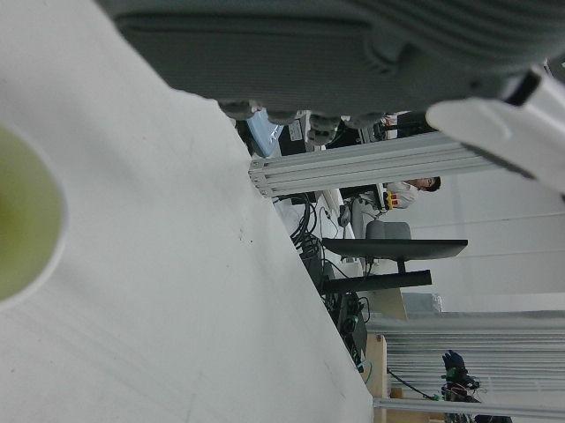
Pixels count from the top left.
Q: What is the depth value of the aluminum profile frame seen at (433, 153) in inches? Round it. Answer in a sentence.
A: The photo places the aluminum profile frame seen at (433, 153) at a depth of 23 inches.
